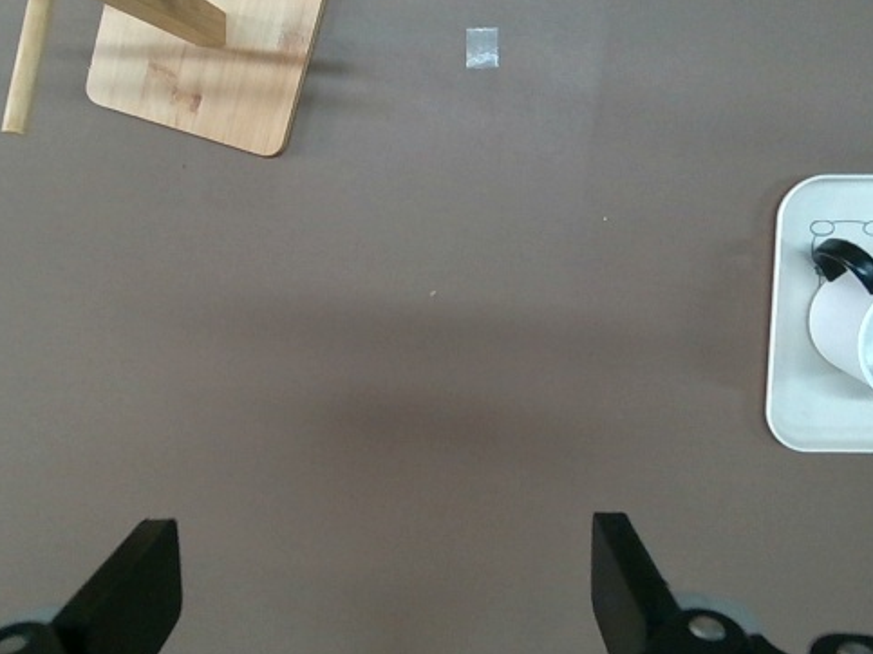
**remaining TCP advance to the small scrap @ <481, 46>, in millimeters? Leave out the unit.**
385

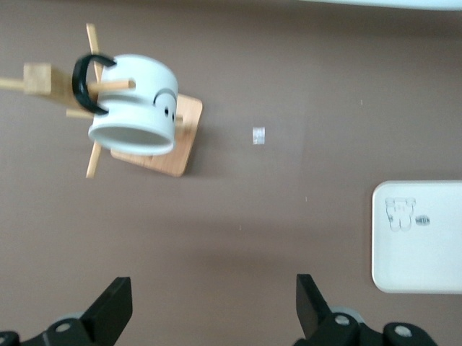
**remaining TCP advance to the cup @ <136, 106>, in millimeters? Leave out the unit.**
135

